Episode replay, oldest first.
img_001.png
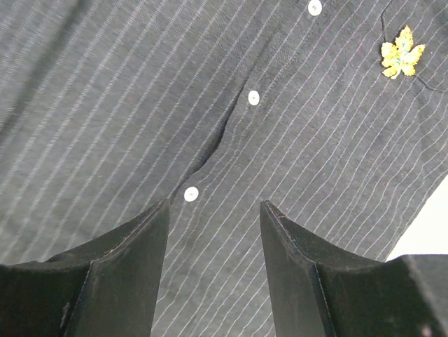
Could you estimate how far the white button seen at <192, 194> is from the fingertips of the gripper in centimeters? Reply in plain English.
Straight-line range from the fingertips to the white button seen at <192, 194>: 7.5 centimetres.
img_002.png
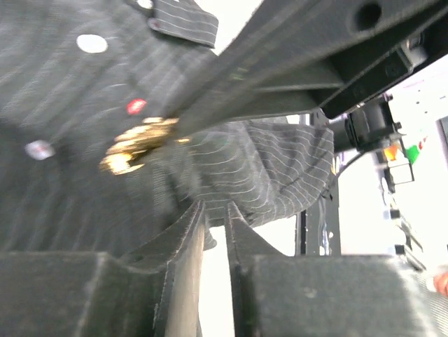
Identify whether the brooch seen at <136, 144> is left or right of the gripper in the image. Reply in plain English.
To grasp the brooch seen at <136, 144>, the jaws have to slide left.
